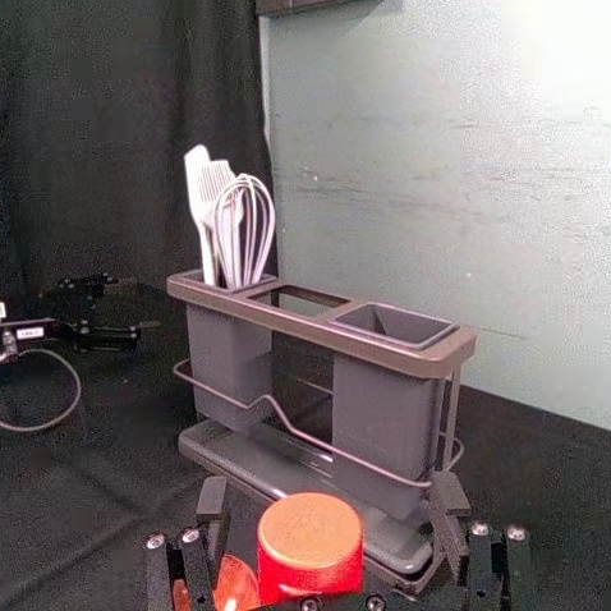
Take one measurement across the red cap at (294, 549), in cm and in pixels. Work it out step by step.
Physical size ≈ 2.9 cm
Edge pixels: (258, 549), (362, 549)
Size in the image = 362 - 258 = 104 px
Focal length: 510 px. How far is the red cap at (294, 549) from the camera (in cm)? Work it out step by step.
Distance from the camera = focal length × physical size / size in the image = 510 × 2.9 / 104 = 14.2 cm
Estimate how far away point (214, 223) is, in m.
0.378
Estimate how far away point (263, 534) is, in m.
0.141
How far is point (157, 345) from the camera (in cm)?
67.7
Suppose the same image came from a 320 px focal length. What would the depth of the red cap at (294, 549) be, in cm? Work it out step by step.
Distance from the camera = focal length × physical size / size in the image = 320 × 2.9 / 104 = 8.9 cm
